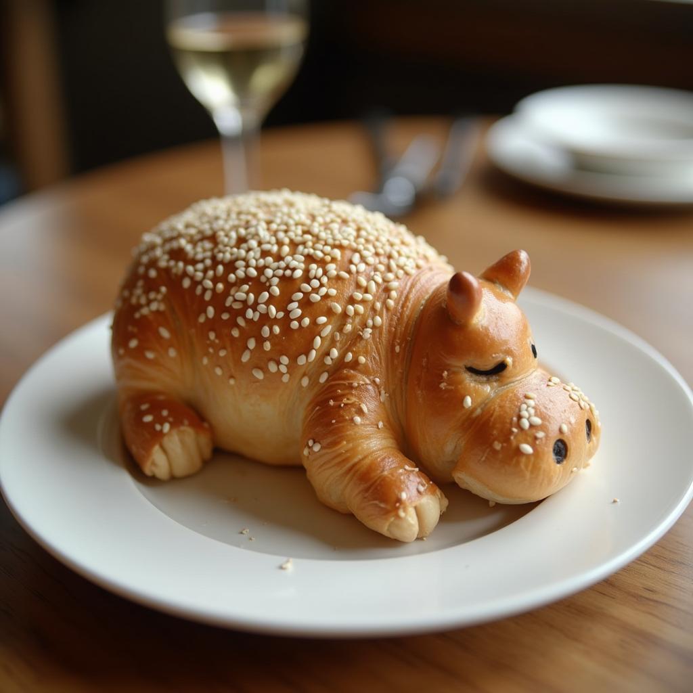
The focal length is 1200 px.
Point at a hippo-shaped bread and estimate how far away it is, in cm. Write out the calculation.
Pixel: (341, 360)
Opposite edges: (119, 294), (597, 440)
Span in the image = √((597 − 119)² + (440 − 294)²) = 500 px
True span ≈ 17.5 cm
Distance from the camera = focal length × true span / span in the image = 1200 × 17.5 / 500 = 42.0 cm
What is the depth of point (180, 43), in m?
0.613
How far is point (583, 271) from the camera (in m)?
0.602
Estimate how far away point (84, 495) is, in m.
0.395
